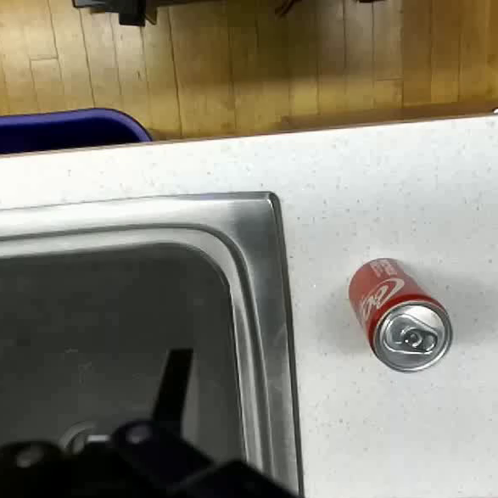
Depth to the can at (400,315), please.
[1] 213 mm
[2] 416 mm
[2]
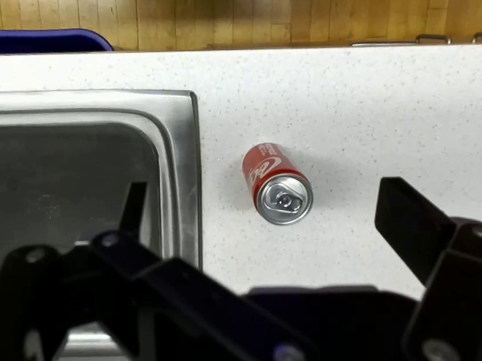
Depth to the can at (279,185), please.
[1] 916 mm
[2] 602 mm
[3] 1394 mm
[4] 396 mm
[4]
